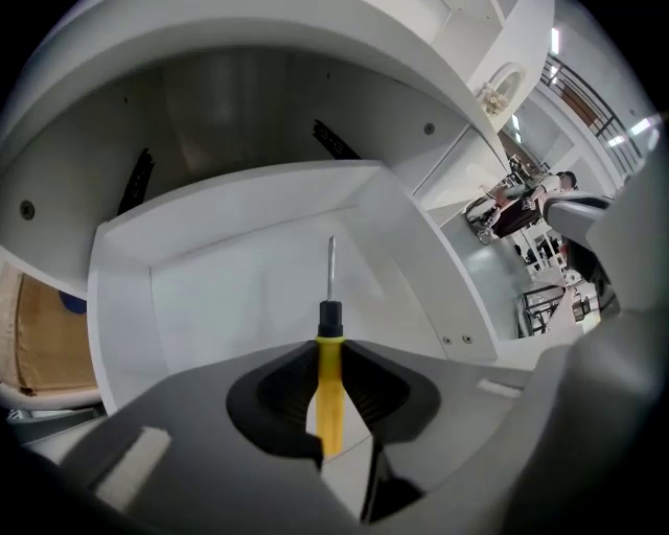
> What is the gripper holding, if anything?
It is holding a screwdriver with a yellow and black handle.
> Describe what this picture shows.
A gripper holds a yellow and black screwdriver over an open, empty white drawer, with a busy indoor space in the background at the right.
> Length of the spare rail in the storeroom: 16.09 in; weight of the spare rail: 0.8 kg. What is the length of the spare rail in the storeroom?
The spare rail is 16.09 in long.
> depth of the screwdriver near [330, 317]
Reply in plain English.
I'd estimate 10.6 centimeters.
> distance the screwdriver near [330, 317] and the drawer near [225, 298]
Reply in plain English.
Looks like 11.4 centimeters.
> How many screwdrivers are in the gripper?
There is one screwdriver in the gripper.
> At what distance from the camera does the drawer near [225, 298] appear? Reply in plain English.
It's roughly 14.3 centimeters from the lens.
